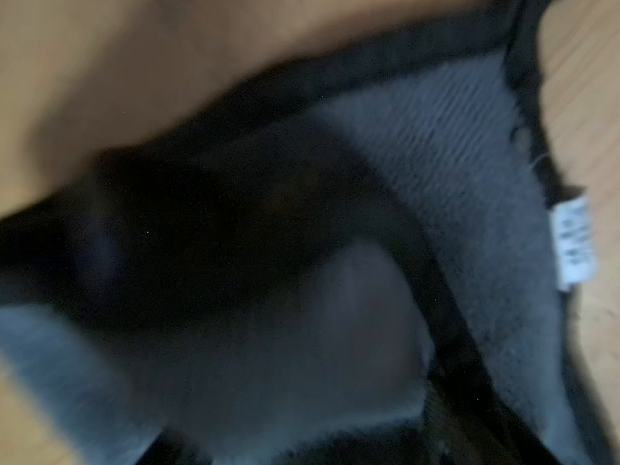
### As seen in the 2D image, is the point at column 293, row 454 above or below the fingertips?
The point at column 293, row 454 appears below the fingertips in the 2D image.

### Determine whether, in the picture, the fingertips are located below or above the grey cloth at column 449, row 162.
In the picture, the fingertips are below the grey cloth at column 449, row 162.

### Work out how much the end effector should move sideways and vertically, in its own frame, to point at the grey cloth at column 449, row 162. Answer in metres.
Move the gripper 0.035 meters right and 0.060 meters up.

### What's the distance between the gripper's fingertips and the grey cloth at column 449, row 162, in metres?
About 0.072 meters from the grey cloth at column 449, row 162.

